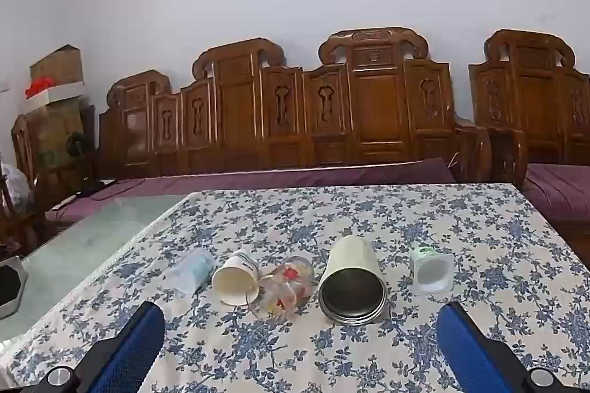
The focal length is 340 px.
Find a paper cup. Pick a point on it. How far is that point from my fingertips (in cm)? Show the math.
Where the fingertips would meet: pixel (303, 305), depth ≈ 12.9 cm
Paper cup: pixel (237, 279), depth ≈ 49.5 cm
Ahead = object depth − fingertip depth = 49.5 − 12.9 = 36.6 cm
Right of the fingertips ≈ -9.7 cm
Down from the fingertips ≈ 6.4 cm
Straight-line distance = √(ahead² + right² + down²) = √(36.6² + (-9.7)² + 6.4²) = 38.4 cm
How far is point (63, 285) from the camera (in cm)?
59.7
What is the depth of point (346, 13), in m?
1.422
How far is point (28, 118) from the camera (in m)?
1.532
